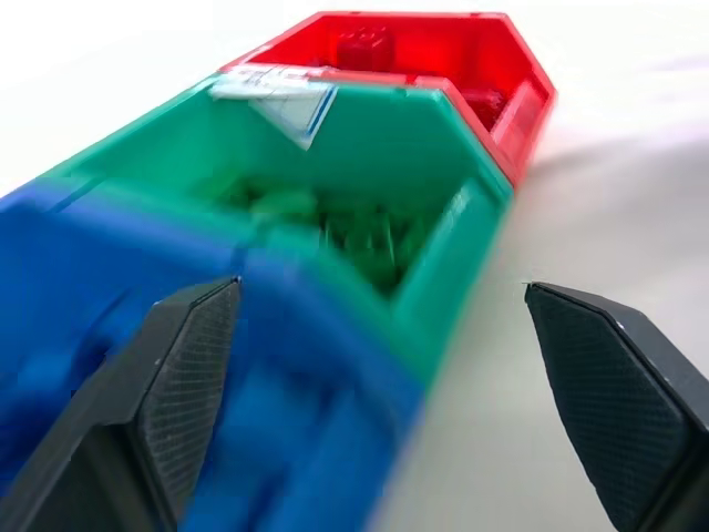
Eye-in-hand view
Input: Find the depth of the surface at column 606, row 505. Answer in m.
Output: Approximately 0.070 meters.
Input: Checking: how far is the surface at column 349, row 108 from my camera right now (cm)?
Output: About 21.6 centimeters.
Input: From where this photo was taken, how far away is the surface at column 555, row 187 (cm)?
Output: Somewhere near 26.0 centimeters.
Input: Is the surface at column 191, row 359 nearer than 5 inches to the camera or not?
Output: yes
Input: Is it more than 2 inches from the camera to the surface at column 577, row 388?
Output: yes
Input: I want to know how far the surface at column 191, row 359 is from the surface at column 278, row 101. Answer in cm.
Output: Roughly 19.0 centimeters in a straight line.
